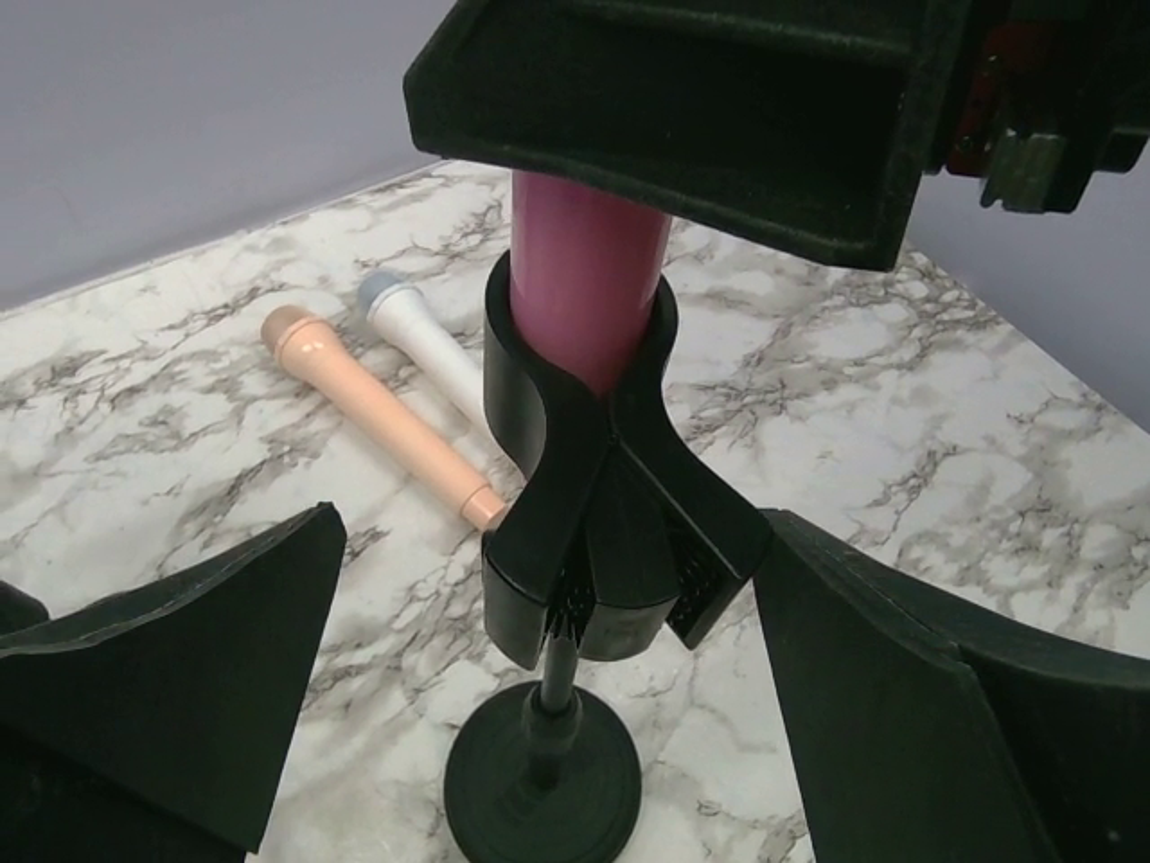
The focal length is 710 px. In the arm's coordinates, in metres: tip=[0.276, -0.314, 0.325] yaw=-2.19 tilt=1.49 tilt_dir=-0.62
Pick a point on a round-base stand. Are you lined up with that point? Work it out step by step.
Round-base stand: at (532, 795)
Going straight down, the gripper lands at: (549, 528)
Gap right in the picture ~ 0.006 m (measured parallel to the ground, though from here the point appears left of the landing spot)
Gap up in the picture ~ -0.010 m
Picture right, in the arm's axes = (cos(yaw), sin(yaw)) = (cos(-2.19), sin(-2.19)) = (-0.580, -0.814)
Picture up, in the arm's axes = (-sin(yaw), cos(yaw)) = (0.814, -0.580)
Move = gap right * picture right + gap up * picture up = 0.006 * (-0.580, -0.814) + (-0.010) * (0.814, -0.580) = (-0.012, 0.001) m
Target = tip + move = (0.276, -0.314) + (-0.012, 0.001) = (0.264, -0.313) m
Length of the move = sqrt((-0.012)**2 + 0.001**2) = 0.012 m
Lined up (within 0.02 m)? 0.012 < 0.02, so yes
